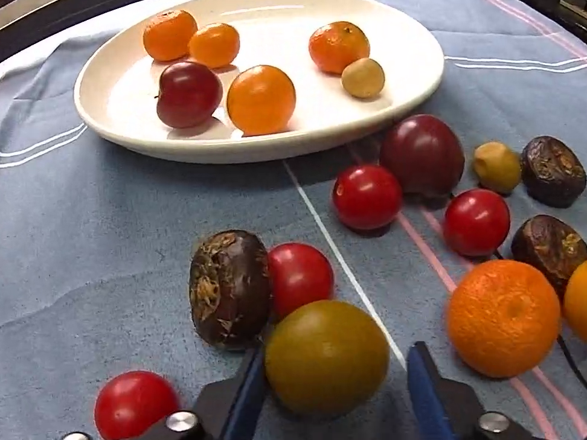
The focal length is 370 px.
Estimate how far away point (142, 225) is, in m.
0.163
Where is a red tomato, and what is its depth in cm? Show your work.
Location: (366, 196)
Opposite edges: (331, 197), (401, 197)
Apparent span = 401 - 331 = 70 px
Actual span ≈ 3.0 cm
Depth = focal length × actual span / apparent span = 370 × 3.0 / 70 = 15.9 cm
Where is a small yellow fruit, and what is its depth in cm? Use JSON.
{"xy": [363, 79], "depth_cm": 20.5}
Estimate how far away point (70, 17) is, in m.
0.273
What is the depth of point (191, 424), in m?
0.074
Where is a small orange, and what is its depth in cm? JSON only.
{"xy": [504, 308], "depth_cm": 11.7}
